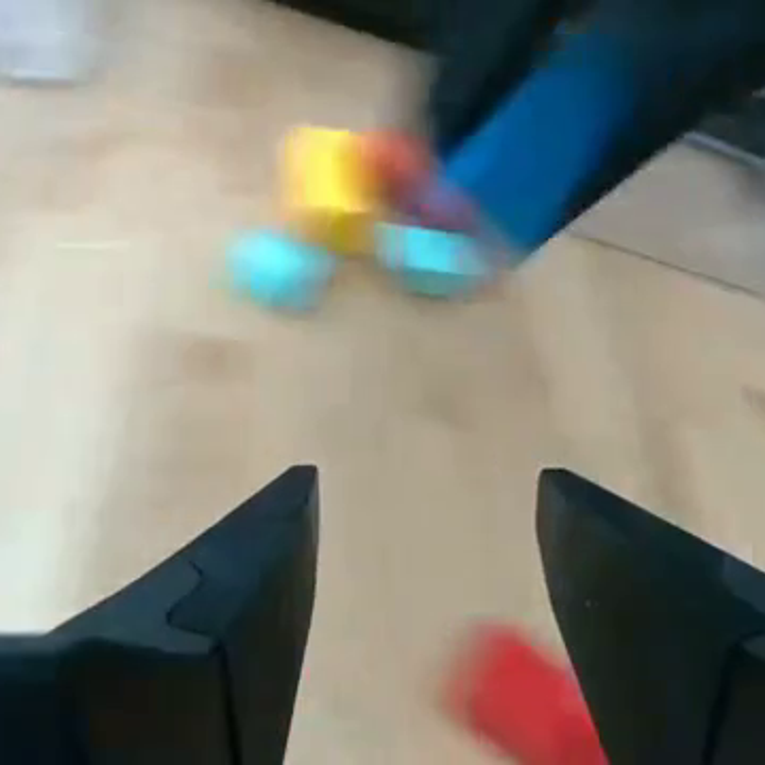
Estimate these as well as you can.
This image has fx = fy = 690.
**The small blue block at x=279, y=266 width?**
3.0 cm.

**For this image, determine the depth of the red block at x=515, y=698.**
21.3 cm.

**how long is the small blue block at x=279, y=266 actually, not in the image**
4.5 cm.

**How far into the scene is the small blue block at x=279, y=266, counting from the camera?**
29.1 cm.

